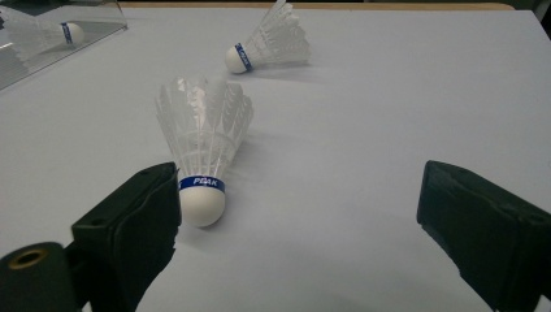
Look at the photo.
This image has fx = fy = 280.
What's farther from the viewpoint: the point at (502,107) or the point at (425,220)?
the point at (502,107)

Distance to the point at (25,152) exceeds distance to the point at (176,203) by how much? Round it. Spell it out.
fourteen centimetres

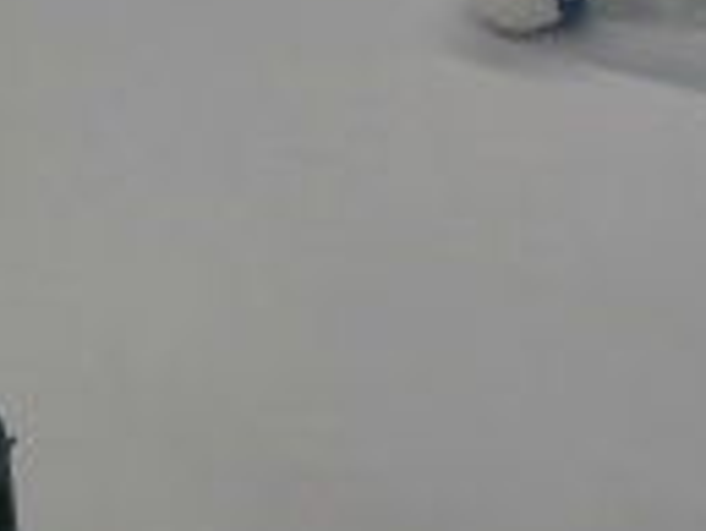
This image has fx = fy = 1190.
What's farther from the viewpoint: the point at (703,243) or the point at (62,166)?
the point at (62,166)

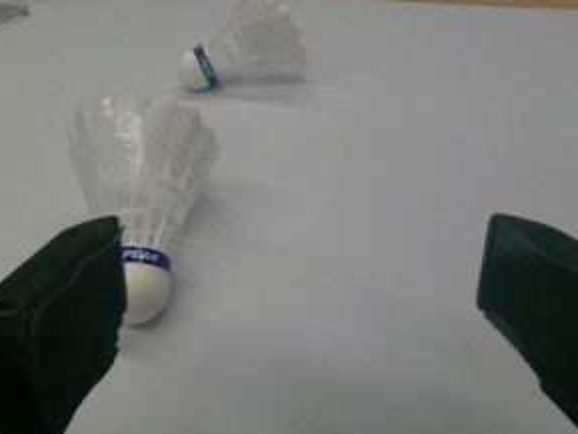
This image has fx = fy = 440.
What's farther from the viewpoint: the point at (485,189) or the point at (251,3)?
the point at (251,3)

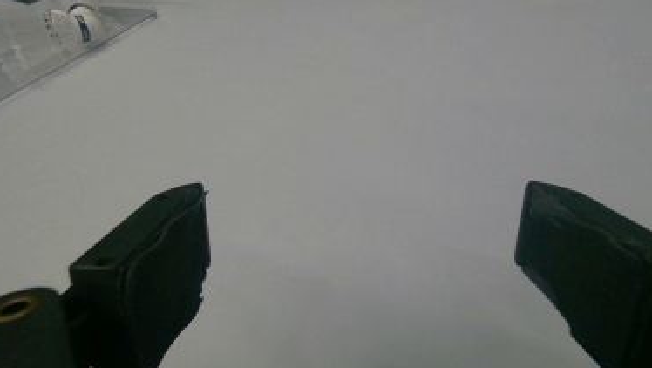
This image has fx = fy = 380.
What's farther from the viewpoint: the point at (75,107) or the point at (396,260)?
the point at (75,107)

